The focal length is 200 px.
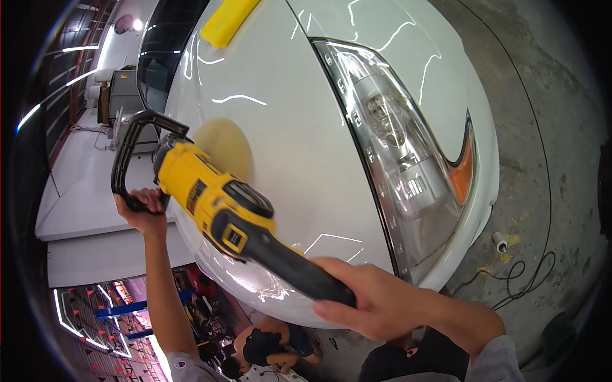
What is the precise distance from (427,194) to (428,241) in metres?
0.17

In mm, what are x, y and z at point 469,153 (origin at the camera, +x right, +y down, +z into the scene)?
(263, -63, 254)

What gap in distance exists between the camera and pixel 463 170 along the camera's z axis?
0.26 metres

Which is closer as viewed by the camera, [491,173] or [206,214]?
[206,214]

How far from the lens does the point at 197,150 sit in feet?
0.86

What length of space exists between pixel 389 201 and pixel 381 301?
184 millimetres

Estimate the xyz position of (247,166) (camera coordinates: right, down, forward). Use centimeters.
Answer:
(-12.9, -4.4, 35.7)

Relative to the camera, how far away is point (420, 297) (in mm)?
157

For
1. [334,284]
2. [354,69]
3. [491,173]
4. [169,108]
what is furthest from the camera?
[169,108]

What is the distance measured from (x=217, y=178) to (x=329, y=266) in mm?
166

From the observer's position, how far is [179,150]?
237mm

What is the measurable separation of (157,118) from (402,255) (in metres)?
0.49

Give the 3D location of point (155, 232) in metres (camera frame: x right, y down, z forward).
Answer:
(-0.292, 0.077, 0.262)

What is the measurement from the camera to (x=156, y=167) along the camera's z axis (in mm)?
230

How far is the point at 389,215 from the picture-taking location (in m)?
0.31

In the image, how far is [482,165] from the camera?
0.28m

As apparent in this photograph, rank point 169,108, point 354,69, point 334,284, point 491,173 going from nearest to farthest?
point 334,284 < point 354,69 < point 491,173 < point 169,108

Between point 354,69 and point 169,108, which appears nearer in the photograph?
point 354,69

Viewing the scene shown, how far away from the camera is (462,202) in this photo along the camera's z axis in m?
0.28

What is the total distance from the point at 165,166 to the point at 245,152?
157 mm

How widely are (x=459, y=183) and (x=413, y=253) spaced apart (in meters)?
0.18

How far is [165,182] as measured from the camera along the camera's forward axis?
0.760 ft

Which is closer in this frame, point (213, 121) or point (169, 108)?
point (213, 121)
